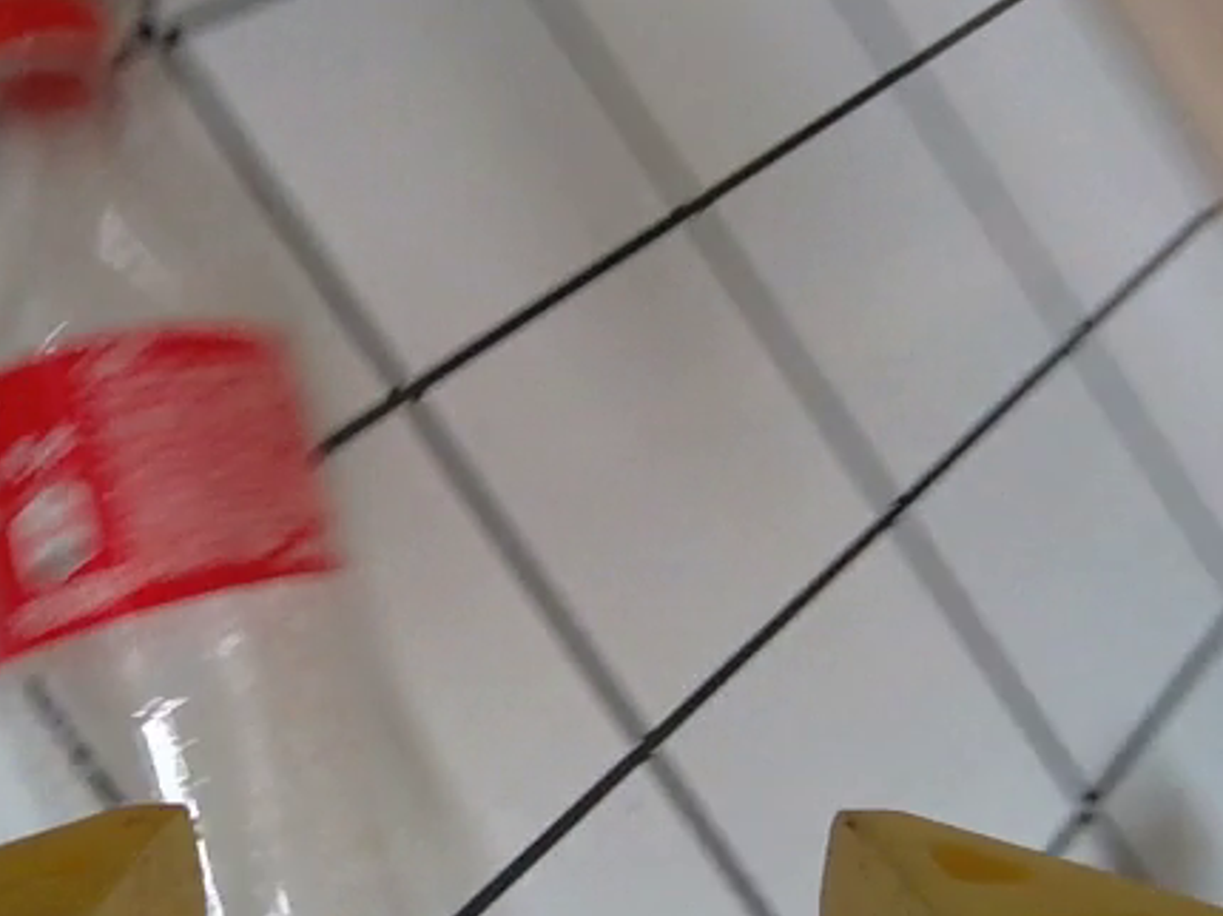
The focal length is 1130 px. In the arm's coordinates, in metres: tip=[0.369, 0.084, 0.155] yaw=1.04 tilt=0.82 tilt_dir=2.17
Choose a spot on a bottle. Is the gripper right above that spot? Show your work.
Bottle: at (112, 305)
Where the gripper would land: (201, 797)
Error right in the picture: about -0.026 m
Error up in the picture: about 0.100 m
Picture right, in the arm's axes = (cos(yaw), sin(yaw)) = (cos(1.04), sin(1.04)) = (0.506, 0.862)
Picture up, in the arm's axes = (-sin(yaw), cos(yaw)) = (-0.862, 0.506)
Move = error right * picture right + error up * picture up = -0.026 * (0.506, 0.862) + 0.100 * (-0.862, 0.506) = (-0.099, 0.028) m
Goal = tip + move = (0.369, 0.084) + (-0.099, 0.028) = (0.270, 0.112) m
Distance to move = sqrt((-0.099)^2 + 0.028^2) = 0.103 m
Lined up (within 0.02 m)? 0.103 >= 0.02, so no
